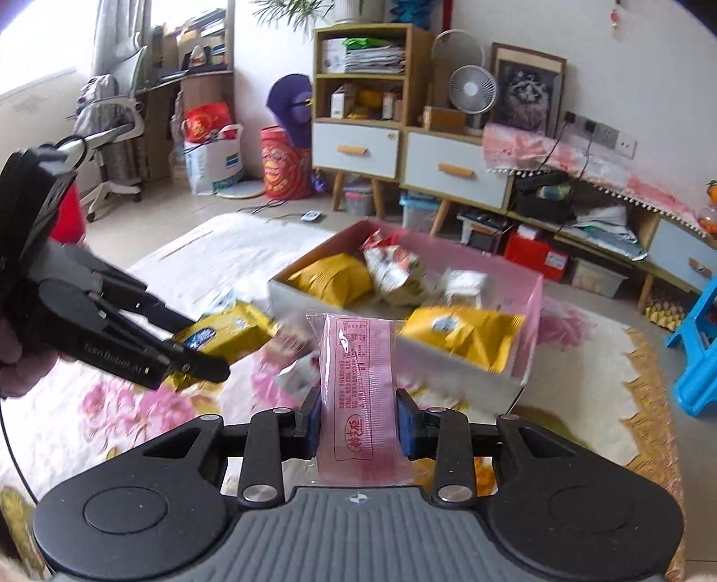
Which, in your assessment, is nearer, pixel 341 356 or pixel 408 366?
pixel 341 356

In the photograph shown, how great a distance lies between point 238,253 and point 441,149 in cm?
82.2

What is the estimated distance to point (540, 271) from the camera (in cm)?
102.8

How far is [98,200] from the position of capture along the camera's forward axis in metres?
1.444

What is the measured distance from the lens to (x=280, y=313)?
1.058 ft

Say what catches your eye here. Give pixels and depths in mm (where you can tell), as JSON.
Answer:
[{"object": "pink wafer packet", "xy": [360, 394], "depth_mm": 126}, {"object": "box", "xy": [529, 308]}]

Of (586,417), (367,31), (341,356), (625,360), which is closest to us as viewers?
(341,356)

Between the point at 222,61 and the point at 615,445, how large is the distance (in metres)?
2.234

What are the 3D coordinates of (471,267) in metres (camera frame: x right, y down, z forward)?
(0.138, -0.060, 0.395)

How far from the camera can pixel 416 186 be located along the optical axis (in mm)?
1098

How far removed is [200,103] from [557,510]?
6.741 ft

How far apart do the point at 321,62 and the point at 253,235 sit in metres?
0.962

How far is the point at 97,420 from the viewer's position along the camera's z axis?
21.9cm

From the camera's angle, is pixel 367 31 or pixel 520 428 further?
pixel 367 31

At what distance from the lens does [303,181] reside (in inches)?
55.94

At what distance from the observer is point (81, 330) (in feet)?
0.368

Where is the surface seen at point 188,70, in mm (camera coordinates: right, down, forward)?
(-915, -1313, 1231)

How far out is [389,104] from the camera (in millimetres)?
1083
